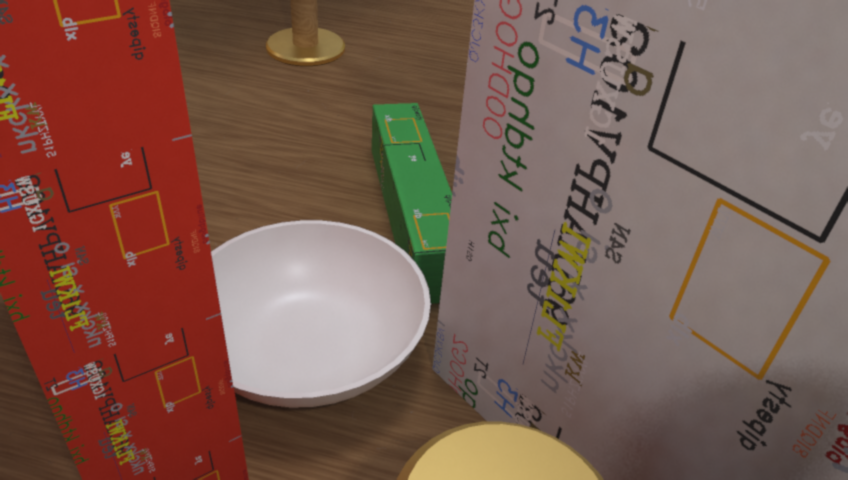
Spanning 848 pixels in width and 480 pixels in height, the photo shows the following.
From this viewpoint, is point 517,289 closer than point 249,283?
Yes

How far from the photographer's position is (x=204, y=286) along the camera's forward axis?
0.229 meters

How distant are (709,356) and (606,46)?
0.110 metres

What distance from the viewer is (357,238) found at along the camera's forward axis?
42.9 cm

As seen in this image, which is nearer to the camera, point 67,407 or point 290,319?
point 67,407

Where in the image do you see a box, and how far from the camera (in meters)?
(413, 188), 0.459 meters

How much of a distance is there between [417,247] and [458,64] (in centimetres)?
34.1

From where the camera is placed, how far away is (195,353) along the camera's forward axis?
0.244 m

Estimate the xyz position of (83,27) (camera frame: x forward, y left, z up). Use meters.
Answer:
(0.163, 0.079, 0.049)

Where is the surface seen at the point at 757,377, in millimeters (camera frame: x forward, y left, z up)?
(229, -109, -45)

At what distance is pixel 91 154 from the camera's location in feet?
0.596

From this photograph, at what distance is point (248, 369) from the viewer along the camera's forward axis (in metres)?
0.383

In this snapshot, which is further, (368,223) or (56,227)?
(368,223)

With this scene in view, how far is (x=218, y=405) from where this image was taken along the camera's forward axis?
0.874 ft

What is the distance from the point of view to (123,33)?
0.169m

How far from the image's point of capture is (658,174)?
22.9cm

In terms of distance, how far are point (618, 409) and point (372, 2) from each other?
2.098 ft

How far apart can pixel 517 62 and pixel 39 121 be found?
159mm
